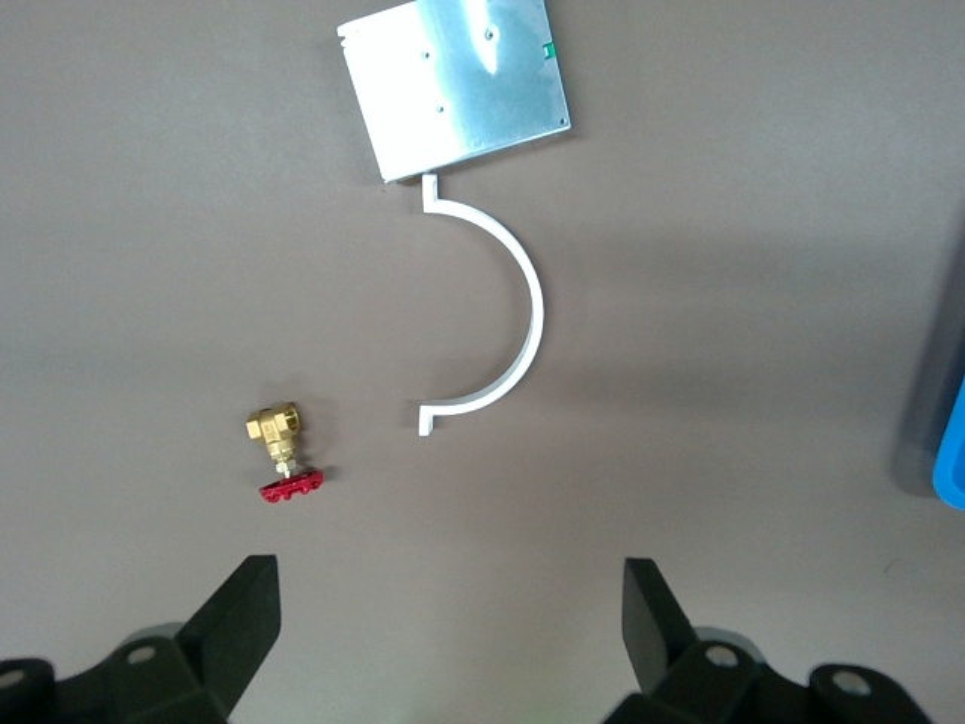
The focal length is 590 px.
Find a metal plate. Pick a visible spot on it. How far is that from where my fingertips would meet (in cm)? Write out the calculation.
Where the fingertips would meet: pixel (450, 589), depth ≈ 16.4 cm
Metal plate: pixel (457, 82), depth ≈ 37.5 cm
Ahead = object depth - fingertip depth = 37.5 - 16.4 = 21.1 cm
Right of the fingertips ≈ -0.9 cm
Down from the fingertips ≈ -24.7 cm
Distance = √(ahead² + right² + down²) = √(21.1² + (-0.9)² + (-24.7)²) = 32.5 cm
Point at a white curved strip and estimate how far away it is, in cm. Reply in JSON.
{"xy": [433, 204], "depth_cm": 41.0}
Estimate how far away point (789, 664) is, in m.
0.552
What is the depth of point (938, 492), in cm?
46.1
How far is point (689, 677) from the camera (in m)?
0.098
